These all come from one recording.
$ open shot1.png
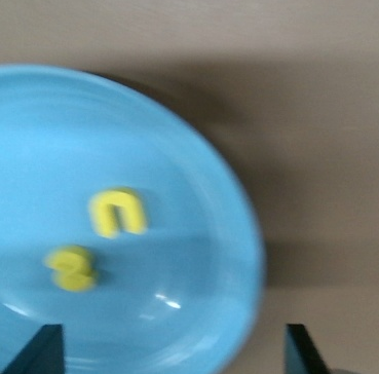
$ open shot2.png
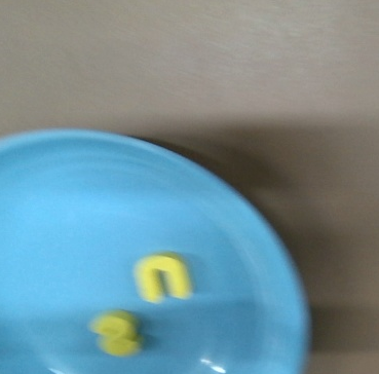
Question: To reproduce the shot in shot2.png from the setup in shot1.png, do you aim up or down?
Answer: up

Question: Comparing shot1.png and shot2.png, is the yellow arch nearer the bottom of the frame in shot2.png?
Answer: yes

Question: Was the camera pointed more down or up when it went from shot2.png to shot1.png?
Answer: down

